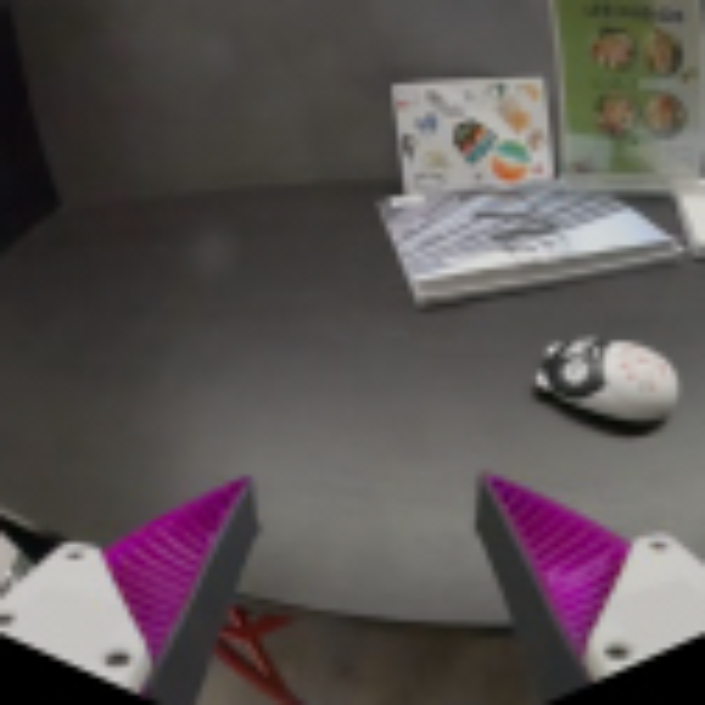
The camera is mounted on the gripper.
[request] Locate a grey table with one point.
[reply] (x=232, y=316)
